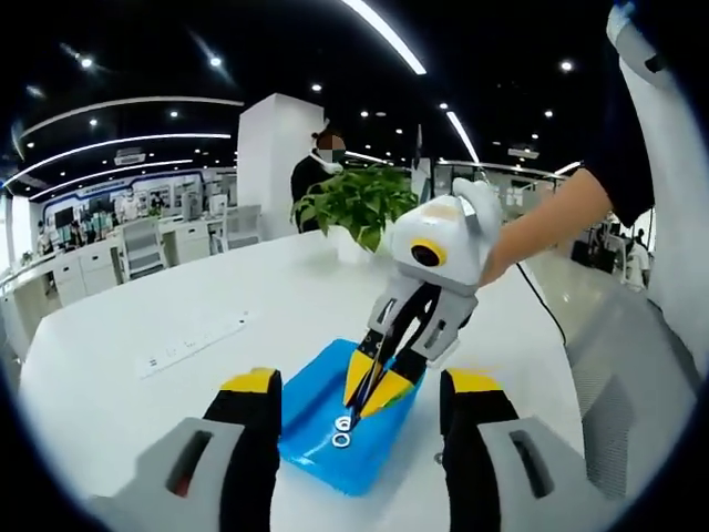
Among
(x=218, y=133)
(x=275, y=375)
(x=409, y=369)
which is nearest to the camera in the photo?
(x=275, y=375)

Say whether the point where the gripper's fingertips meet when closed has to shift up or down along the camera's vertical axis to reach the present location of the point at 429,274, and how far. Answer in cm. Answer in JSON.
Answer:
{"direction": "up", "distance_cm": 5.3}

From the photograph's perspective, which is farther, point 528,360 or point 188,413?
point 528,360

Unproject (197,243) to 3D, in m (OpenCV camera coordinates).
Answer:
(-1.747, -0.257, 2.086)

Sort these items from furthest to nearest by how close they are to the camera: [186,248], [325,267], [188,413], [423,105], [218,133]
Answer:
[218,133], [423,105], [186,248], [325,267], [188,413]

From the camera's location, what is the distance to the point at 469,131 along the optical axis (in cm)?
395.8

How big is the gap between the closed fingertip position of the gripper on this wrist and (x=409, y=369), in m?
0.061

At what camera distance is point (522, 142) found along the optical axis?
381.1 centimetres

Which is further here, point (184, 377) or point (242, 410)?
point (184, 377)

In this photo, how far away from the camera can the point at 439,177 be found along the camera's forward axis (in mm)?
5476

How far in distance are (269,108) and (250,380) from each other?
11.874 ft

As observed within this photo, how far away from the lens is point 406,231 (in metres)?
0.163

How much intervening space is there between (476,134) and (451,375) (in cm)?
550.9

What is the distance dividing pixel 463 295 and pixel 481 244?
0.044m

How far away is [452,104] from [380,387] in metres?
4.417

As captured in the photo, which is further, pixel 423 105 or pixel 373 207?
pixel 423 105

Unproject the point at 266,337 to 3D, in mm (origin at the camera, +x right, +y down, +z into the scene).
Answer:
(-160, 121, 368)

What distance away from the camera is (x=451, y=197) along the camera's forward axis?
16.3cm

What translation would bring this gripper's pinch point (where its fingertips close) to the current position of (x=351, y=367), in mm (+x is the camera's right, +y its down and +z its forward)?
(-10, 24, 65)

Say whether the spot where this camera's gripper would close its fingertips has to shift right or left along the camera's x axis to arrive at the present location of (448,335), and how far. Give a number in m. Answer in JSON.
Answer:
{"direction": "right", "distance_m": 0.065}

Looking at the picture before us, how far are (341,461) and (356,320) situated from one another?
283 mm

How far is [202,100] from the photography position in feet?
7.752

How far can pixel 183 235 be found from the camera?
193.5 centimetres

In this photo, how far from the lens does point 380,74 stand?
8.170 ft

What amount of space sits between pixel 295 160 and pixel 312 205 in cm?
283.7

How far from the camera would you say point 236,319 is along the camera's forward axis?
1.357 feet

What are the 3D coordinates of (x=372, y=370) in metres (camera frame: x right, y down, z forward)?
(0.011, 0.083, 0.174)
